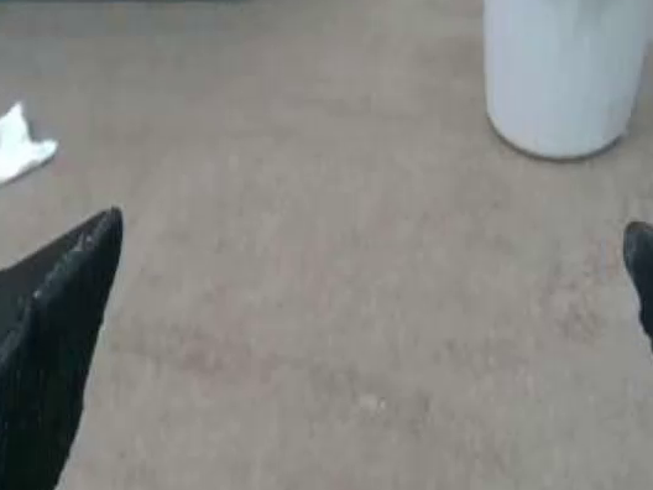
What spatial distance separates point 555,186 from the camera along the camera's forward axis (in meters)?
0.78

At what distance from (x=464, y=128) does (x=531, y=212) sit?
166 millimetres

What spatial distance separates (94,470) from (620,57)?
0.70 m

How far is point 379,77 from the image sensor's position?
99.3 centimetres

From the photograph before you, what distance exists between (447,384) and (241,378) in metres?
0.22

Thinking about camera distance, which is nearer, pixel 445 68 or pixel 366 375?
pixel 366 375

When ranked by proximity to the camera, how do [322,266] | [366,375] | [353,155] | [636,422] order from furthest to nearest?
[353,155] → [322,266] → [366,375] → [636,422]

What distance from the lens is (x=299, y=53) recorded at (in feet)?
3.53

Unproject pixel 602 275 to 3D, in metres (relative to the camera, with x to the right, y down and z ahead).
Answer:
(0.306, 0.025, 0.678)

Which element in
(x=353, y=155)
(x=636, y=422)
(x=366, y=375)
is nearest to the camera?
(x=636, y=422)

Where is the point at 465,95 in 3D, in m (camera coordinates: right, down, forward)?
(0.212, -0.170, 0.928)

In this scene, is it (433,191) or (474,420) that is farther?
(433,191)

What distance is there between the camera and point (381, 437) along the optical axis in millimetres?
599

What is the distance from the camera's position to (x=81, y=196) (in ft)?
2.98

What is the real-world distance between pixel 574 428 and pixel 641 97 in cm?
45.3

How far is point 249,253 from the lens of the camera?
785 mm

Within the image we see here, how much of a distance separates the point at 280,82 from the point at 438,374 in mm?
540

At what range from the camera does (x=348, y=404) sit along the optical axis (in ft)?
2.06

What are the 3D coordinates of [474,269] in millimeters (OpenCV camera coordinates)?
(173, 21, 713)

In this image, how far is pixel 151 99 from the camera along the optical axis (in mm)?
1055

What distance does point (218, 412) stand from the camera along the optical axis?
0.64 m

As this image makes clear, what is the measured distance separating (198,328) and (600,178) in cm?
51.6

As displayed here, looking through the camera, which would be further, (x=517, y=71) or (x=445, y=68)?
(x=445, y=68)
